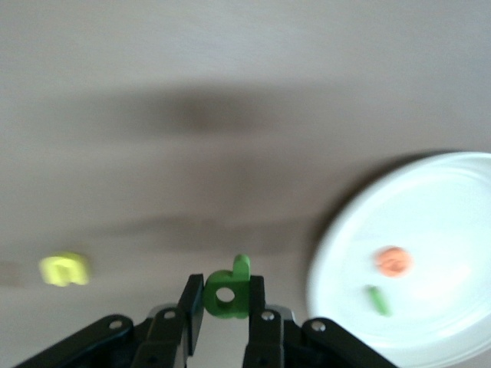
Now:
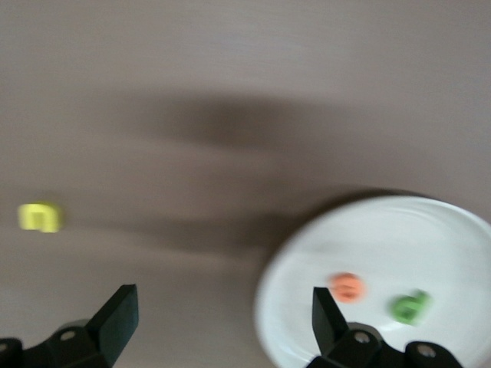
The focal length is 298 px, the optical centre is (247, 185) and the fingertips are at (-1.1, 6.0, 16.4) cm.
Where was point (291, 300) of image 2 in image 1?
[341, 287]
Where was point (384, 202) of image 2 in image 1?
[424, 165]
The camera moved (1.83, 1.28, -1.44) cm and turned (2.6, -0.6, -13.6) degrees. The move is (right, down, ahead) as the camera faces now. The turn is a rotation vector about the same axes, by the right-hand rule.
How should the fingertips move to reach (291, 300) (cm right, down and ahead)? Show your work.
Match in image 1: (341, 287)
Lens distortion: small
Corrected for the turn = (341, 287) rotated by (-2.6, 0.6, 13.6) degrees = (317, 323)
Shift in x = 317 - 291 = 26 px
Pixels from centre = 317 - 247 = 70 px
Depth = (focal length · move right - pixels from centre · move ahead) / shift = (298 · 1.83 - 70 · (-1.44)) / 26 = (545.34 - (-100.8)) / 26 = 646.14 / 26 = 24.9 cm
Right of the camera = (x - centre x) · depth / focal length = (291 - 247) · 24.9 / 298 = 3.7 cm
Down from the camera = (y - centre y) · depth / focal length = (300 - 185) · 24.9 / 298 = 9.6 cm
Offset = (right, down, depth) - fingertips = (3.7, 9.6, 24.9) - (-1.1, 6.0, 16.4) = (4.8, 3.6, 8.5) cm
Between the fingers? no
